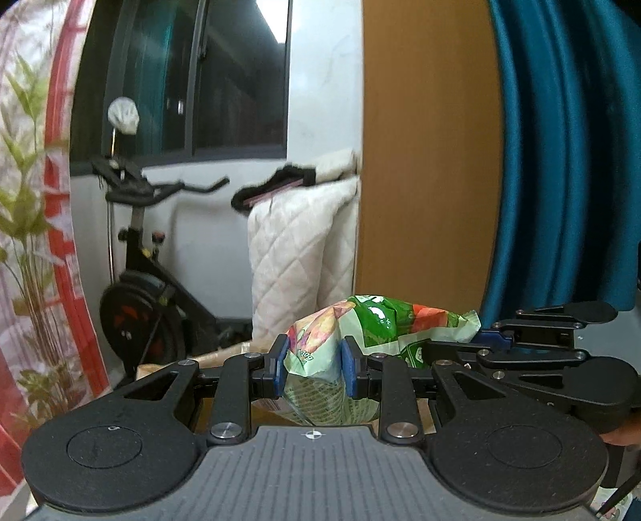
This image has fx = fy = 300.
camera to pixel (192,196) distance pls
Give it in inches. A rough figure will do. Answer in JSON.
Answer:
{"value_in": 49}
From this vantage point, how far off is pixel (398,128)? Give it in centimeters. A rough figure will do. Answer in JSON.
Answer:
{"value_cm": 55}
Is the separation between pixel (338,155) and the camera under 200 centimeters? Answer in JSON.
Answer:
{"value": true}
